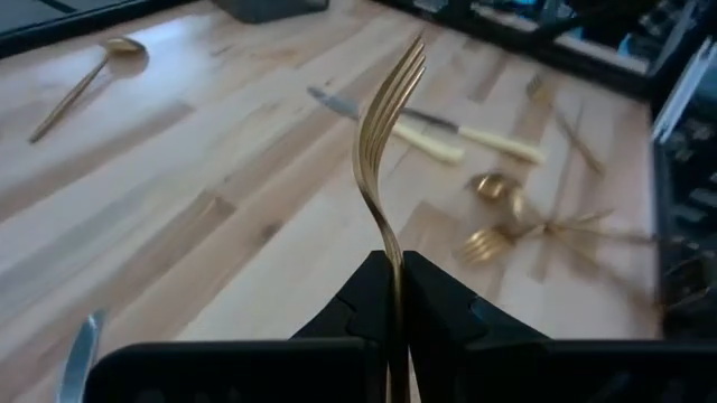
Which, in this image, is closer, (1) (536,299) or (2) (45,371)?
(2) (45,371)

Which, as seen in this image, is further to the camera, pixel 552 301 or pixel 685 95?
pixel 685 95

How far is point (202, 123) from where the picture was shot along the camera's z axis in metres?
0.394

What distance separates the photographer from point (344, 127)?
1.416 feet

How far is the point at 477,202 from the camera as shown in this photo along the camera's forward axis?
0.385m

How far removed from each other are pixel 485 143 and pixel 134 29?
501mm

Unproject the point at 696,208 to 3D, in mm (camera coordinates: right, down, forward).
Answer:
(569, 6, 611)

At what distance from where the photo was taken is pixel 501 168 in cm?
43.1

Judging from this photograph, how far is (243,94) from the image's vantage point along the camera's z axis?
442mm

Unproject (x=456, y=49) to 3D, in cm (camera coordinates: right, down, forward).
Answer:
(16.4, -27.0, 62.7)

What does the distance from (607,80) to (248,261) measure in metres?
0.664

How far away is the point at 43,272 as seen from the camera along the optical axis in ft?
0.852

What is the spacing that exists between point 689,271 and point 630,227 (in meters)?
0.076

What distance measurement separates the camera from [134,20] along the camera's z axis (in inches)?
20.21

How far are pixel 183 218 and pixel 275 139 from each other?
0.134m

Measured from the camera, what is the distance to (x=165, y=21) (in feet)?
1.726
